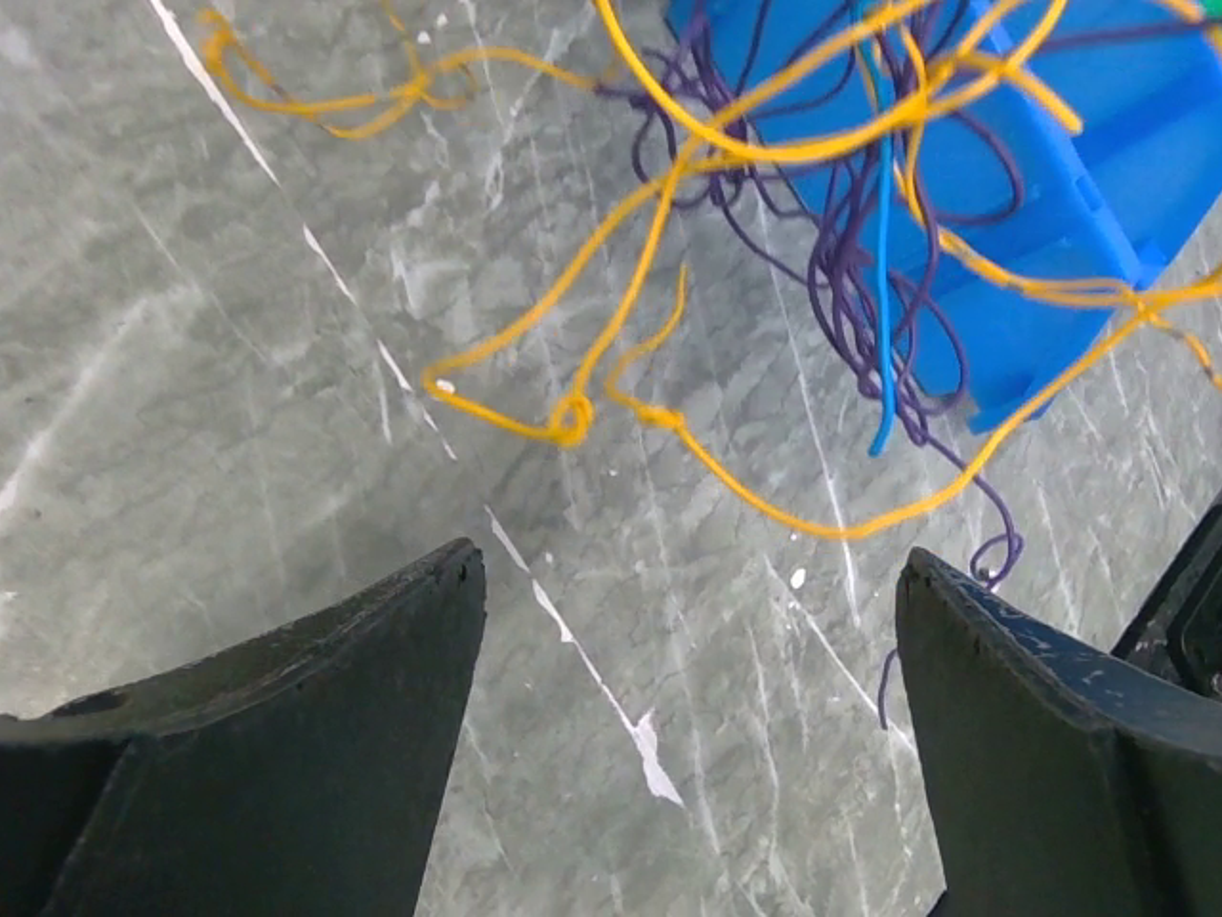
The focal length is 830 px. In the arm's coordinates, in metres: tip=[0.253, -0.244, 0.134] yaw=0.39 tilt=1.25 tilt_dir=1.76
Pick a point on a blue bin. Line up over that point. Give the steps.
Blue bin: at (1121, 182)
Where the gripper would land: (494, 622)
Gap right in the picture: about 0.253 m
Gap up in the picture: about 0.214 m
Picture right, in the arm's axes = (cos(yaw), sin(yaw)) = (cos(0.39), sin(0.39)) = (0.925, 0.380)
Picture up, in the arm's axes = (-sin(yaw), cos(yaw)) = (-0.380, 0.925)
Move = gap right * picture right + gap up * picture up = 0.253 * (0.925, 0.380) + 0.214 * (-0.380, 0.925) = (0.153, 0.294) m
New position = tip + move = (0.253, -0.244) + (0.153, 0.294) = (0.406, 0.050) m
Distance to move = sqrt(0.153^2 + 0.294^2) = 0.331 m
Lined up before moving (within 0.02 m)? 0.331 >= 0.02, so no
